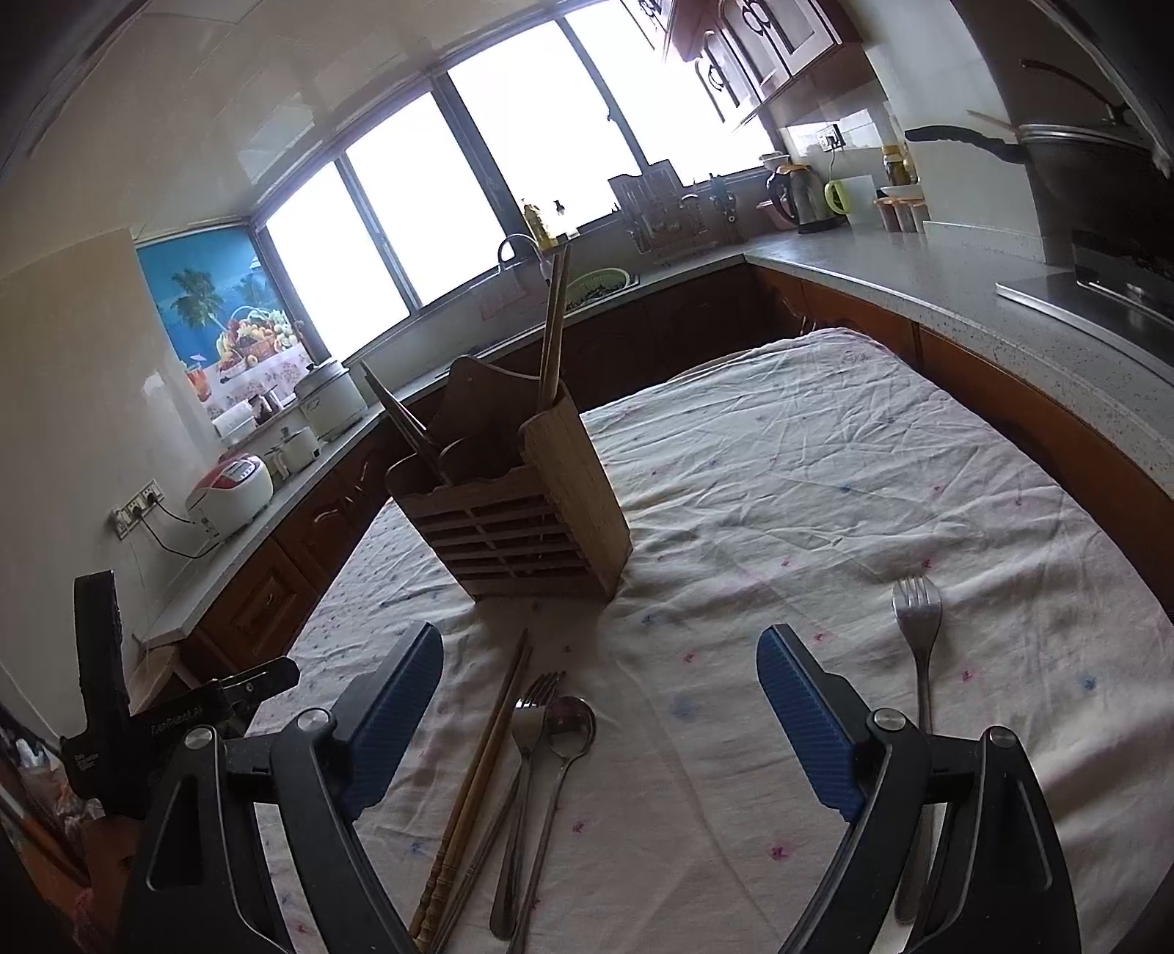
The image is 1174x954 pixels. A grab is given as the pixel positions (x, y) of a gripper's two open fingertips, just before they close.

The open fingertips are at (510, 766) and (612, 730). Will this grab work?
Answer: No

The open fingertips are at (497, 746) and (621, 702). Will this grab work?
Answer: Yes

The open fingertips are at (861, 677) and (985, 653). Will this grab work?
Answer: No

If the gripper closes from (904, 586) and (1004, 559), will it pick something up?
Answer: No

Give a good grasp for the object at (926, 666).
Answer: [[877, 631], [960, 617]]

